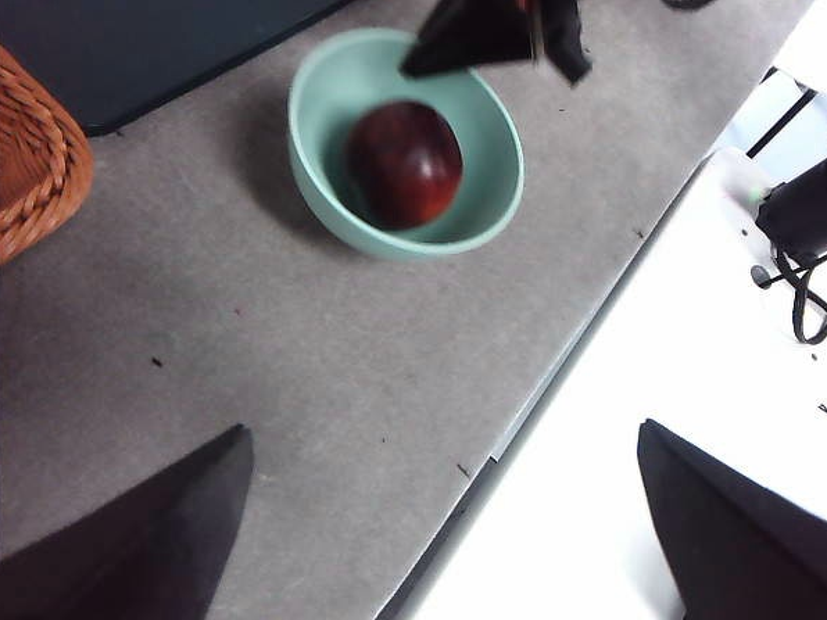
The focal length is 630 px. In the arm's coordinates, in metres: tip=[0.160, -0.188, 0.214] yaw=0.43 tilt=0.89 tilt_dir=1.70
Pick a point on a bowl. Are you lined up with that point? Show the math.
Bowl: at (405, 142)
Where the gripper would land if it went straight down: (302, 541)
Offset right in the image ≈ 0.023 m
Offset up in the image ≈ 0.181 m
Image right, in the arm's axes = (cos(yaw), sin(yaw)) = (cos(0.43), sin(0.43)) = (0.909, 0.417)
Image up, in the arm's axes = (-sin(yaw), cos(yaw)) = (-0.417, 0.909)
Move = offset right · image right + offset up · image up = 0.023 · (0.909, 0.417) + 0.181 · (-0.417, 0.909) = (-0.055, 0.174) m
New position = tip + move = (0.160, -0.188) + (-0.055, 0.174) = (0.105, -0.014) m
Distance to move = √((-0.055)² + 0.174²) = 0.182 m
Lined up (within 0.02 m)? 0.182 ≥ 0.02, so no
